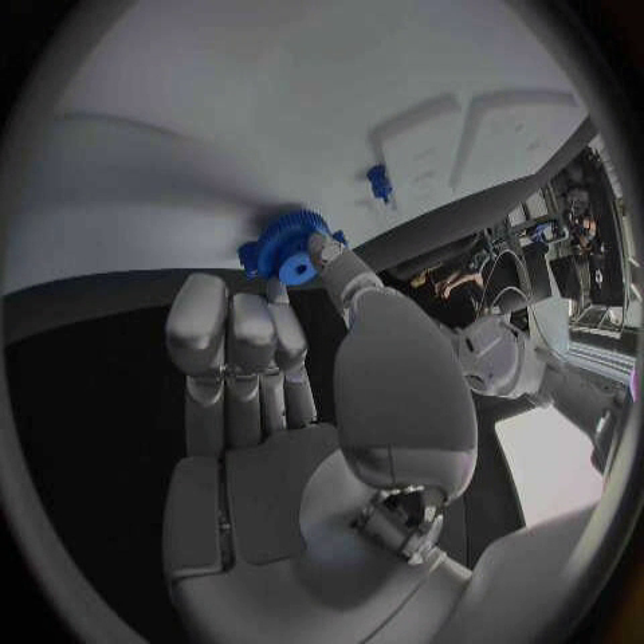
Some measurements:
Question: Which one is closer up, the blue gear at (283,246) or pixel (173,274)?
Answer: the blue gear at (283,246)

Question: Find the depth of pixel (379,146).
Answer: 8 cm

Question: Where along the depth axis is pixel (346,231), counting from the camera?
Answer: 20 cm

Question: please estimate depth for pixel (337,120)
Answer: 6 cm

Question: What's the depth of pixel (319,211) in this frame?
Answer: 14 cm

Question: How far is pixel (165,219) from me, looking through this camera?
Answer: 8 cm

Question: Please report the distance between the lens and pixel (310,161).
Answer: 9 cm

